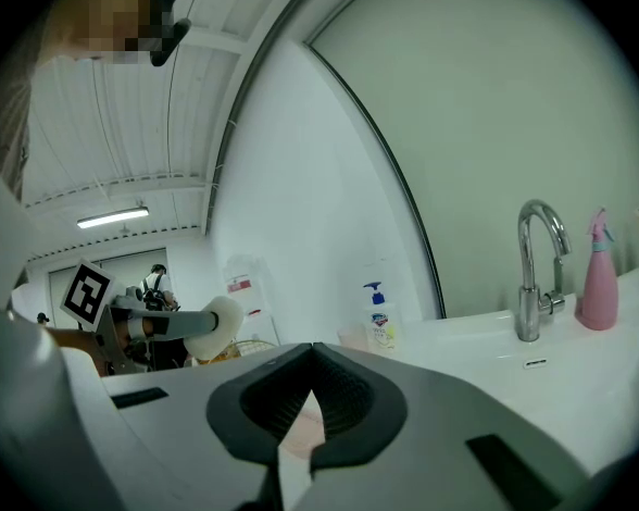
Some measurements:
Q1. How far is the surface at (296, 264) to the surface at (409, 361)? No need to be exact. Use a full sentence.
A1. The real-world distance between the surface at (296, 264) and the surface at (409, 361) is approximately 652 millimeters.

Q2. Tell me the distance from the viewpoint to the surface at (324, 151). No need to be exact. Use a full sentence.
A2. The surface at (324, 151) lies at roughly 592 millimeters from the camera.

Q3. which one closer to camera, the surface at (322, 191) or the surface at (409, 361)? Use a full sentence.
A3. Depth-wise, of the surface at (322, 191) and the surface at (409, 361), the nearer is the surface at (409, 361).

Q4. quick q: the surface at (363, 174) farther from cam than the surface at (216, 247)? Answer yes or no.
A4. no

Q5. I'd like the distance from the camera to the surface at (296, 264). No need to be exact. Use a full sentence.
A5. The range from the camera to the surface at (296, 264) is 844 millimeters.

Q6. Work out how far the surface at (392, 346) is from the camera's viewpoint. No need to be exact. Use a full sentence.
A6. The z-distance from the camera to the surface at (392, 346) is 383 millimeters.

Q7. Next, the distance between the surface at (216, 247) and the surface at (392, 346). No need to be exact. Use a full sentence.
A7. The distance from the surface at (216, 247) to the surface at (392, 346) is 3414 millimeters.

